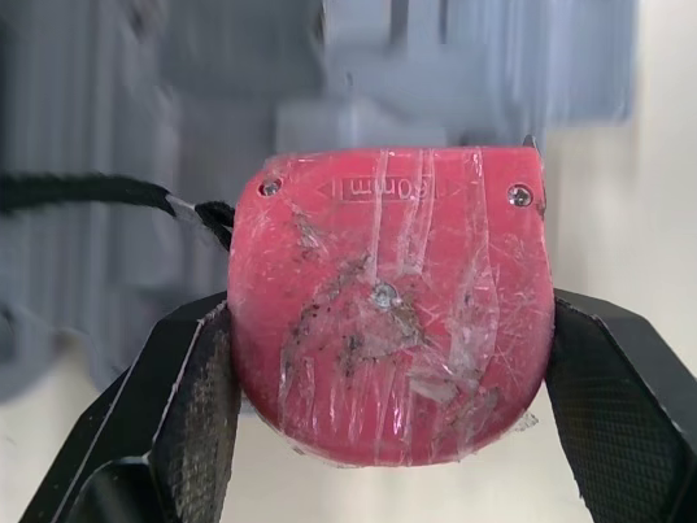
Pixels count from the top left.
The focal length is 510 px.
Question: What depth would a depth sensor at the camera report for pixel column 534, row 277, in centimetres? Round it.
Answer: 9 cm or so.

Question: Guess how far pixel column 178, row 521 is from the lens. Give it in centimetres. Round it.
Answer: Around 6 cm.

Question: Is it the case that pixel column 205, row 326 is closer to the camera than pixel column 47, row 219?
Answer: Yes

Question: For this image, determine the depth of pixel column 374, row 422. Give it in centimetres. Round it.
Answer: 8 cm or so.

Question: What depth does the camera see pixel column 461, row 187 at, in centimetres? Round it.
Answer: Around 9 cm.

